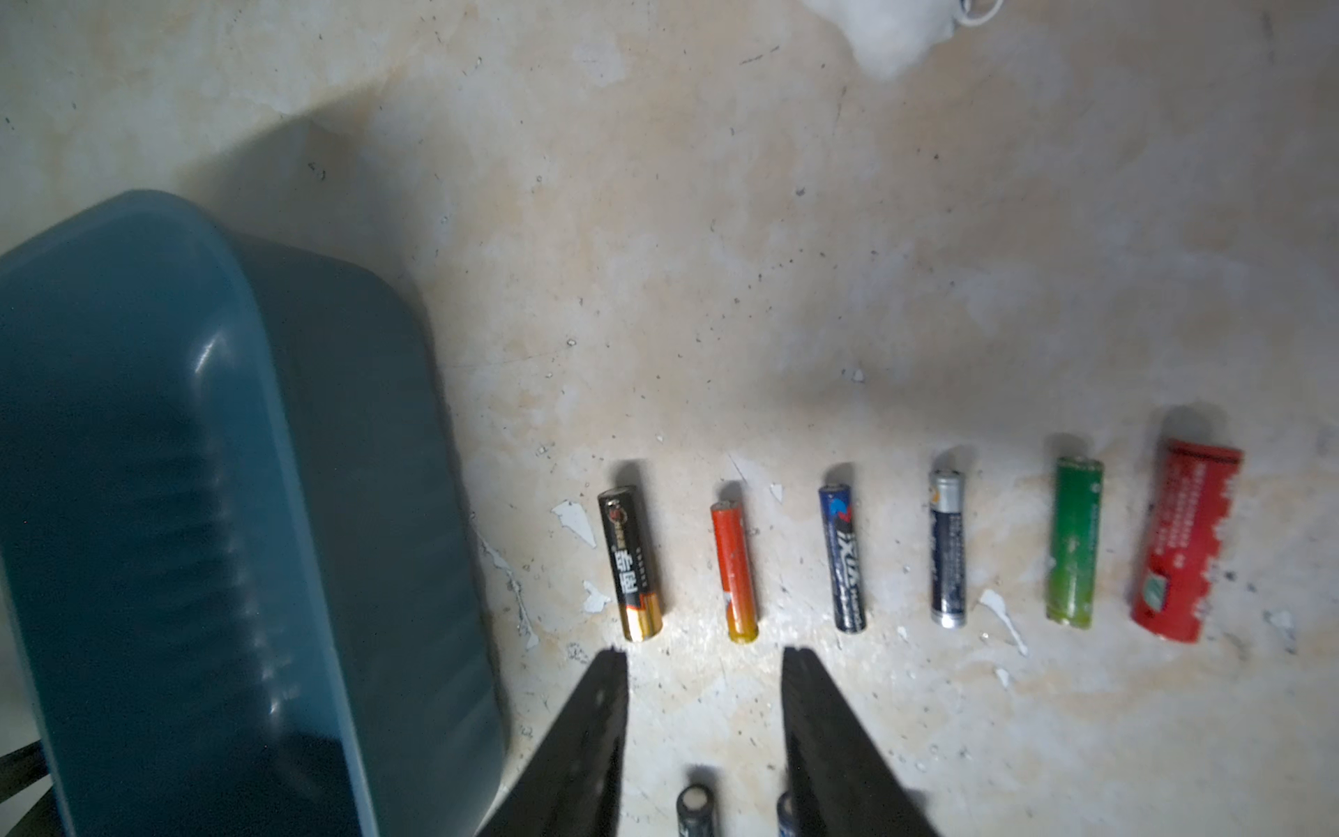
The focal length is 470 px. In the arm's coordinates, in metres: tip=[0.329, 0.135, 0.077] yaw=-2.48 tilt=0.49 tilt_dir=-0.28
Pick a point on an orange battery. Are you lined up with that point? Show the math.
Orange battery: pixel (727, 515)
Where the gripper would land: (758, 556)
Gap right in the picture ≈ -0.008 m
Gap up in the picture ≈ 0.015 m
Picture right, in the arm's axes = (cos(yaw), sin(yaw)) = (cos(-2.48), sin(-2.48)) = (-0.789, -0.614)
Picture up, in the arm's axes = (-sin(yaw), cos(yaw)) = (0.614, -0.789)
Move = gap right * picture right + gap up * picture up = -0.008 * (-0.789, -0.614) + 0.015 * (0.614, -0.789) = (0.016, -0.007) m
New position = tip + move = (0.329, 0.135) + (0.016, -0.007) = (0.345, 0.128) m
Length of the move = sqrt(0.016^2 + (-0.007)^2) = 0.017 m
Lined up (within 0.02 m)? 0.017 < 0.02, so yes
